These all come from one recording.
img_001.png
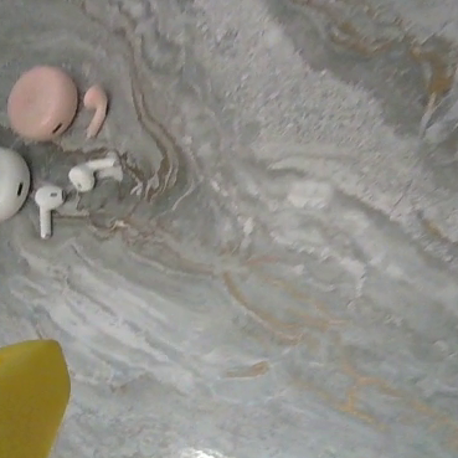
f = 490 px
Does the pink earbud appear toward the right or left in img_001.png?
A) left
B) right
A)

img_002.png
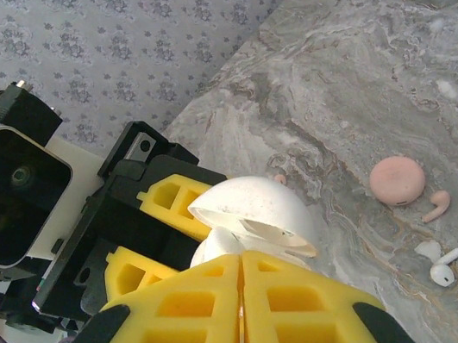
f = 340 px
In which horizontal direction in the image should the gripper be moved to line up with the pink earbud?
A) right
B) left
A)

